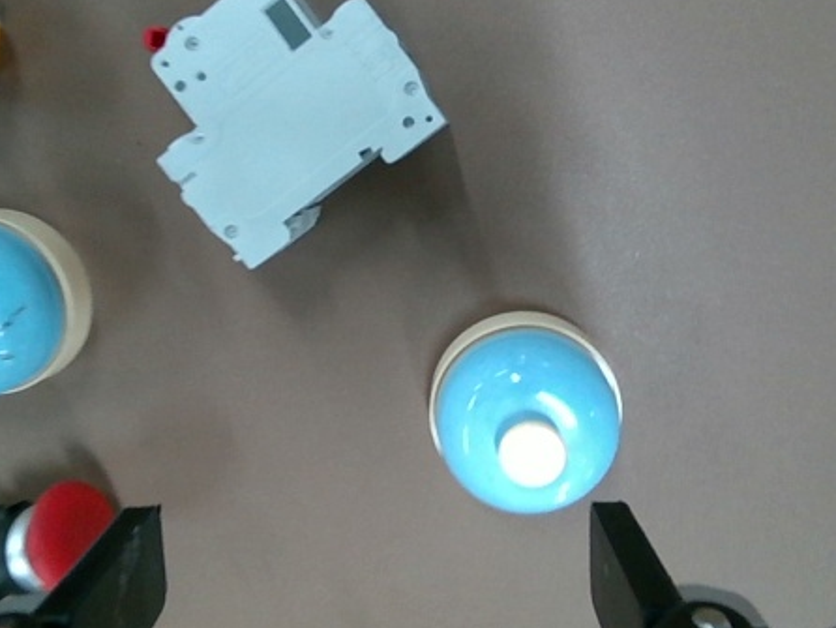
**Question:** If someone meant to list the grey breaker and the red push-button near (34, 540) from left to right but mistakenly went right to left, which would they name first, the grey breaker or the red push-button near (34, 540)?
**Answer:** the grey breaker

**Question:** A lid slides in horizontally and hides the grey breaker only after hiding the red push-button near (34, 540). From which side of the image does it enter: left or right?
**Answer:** left

